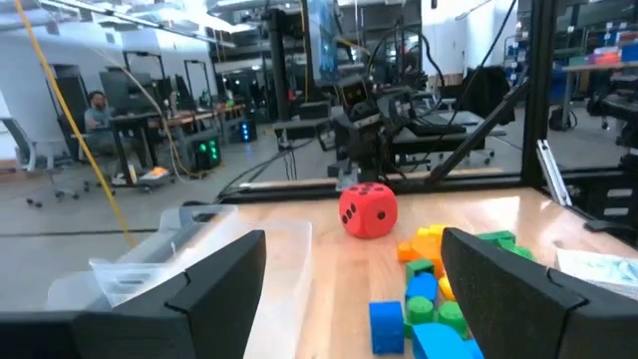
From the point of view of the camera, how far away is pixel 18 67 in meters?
4.513

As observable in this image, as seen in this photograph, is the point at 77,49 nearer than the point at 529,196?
No

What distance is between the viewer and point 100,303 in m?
0.390

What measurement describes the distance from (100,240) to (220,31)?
399.9 centimetres

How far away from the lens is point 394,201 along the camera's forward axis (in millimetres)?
563

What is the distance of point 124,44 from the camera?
496.0cm

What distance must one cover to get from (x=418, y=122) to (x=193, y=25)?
5314mm

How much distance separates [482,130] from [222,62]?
5502 mm

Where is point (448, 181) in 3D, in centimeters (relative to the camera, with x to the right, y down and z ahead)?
(29.7, -0.3, 75.7)

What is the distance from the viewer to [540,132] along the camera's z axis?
0.684 meters

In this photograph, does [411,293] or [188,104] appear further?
[188,104]

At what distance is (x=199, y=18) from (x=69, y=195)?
3304 mm

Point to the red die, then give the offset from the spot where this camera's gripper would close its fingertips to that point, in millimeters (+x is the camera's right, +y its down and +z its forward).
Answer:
(368,209), offset (69, 26, 437)

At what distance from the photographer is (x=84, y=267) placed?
2346 mm

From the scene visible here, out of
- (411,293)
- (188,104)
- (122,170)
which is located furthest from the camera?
(188,104)

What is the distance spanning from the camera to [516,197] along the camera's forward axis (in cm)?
67.2

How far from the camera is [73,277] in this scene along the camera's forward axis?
0.364m

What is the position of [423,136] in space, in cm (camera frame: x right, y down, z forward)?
(34.5, -16.0, 109.5)
